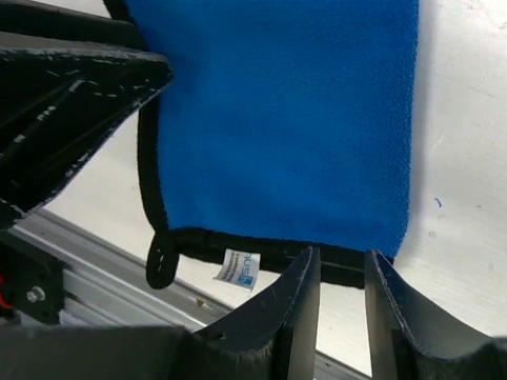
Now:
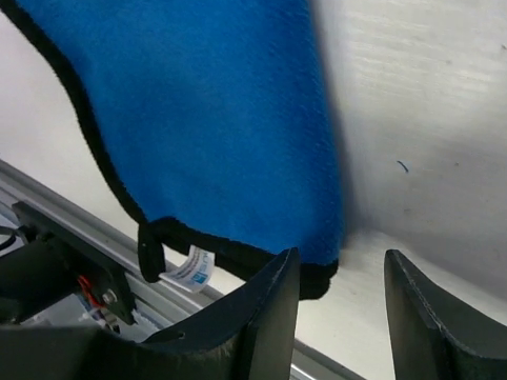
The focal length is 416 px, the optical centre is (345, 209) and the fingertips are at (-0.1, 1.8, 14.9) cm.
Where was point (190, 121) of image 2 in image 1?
[269, 142]
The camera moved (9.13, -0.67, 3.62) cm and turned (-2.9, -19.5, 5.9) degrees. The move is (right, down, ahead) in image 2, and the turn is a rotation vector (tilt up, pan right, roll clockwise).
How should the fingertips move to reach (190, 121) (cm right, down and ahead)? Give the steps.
Same point in image 1: (269, 142)
Lens distortion: small
With the camera's turn undone = (269, 142) rotated by (2.9, 19.5, -5.9) degrees = (404, 121)
Disparity in x = 404 - 190 = 214 px
Pixels from centre = 404 - 345 = 59 px
Depth = (focal length * move right - pixels from centre * move ahead) / disparity = (416 * 9.13 - 59 * 3.62) / 214 = (3798.08 - 213.58) / 214 = 3584.5 / 214 = 16.8 cm
Right of the camera = (x - centre x) * depth / focal length = (190 - 345) * 16.8 / 416 = -6.3 cm
Down from the camera = (y - centre y) * depth / focal length = (121 - 209) * 16.8 / 416 = -3.6 cm
Offset = (right, down, depth) - fingertips = (-6.3, -3.6, 16.8) - (-0.1, 1.8, 14.9) = (-6.2, -5.4, 1.9) cm
Between the fingers? no
